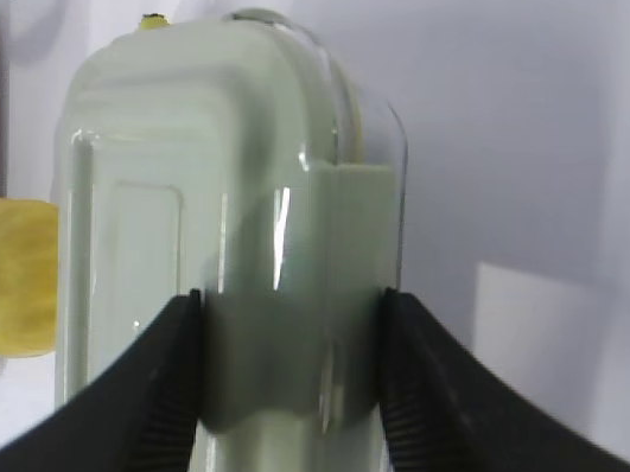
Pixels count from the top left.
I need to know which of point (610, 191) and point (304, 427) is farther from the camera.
Point (610, 191).

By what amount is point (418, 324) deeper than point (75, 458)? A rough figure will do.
4 cm.

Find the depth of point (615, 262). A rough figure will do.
13 cm.

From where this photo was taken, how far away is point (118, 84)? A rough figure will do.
14 cm.

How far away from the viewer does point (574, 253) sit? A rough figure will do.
13 cm.

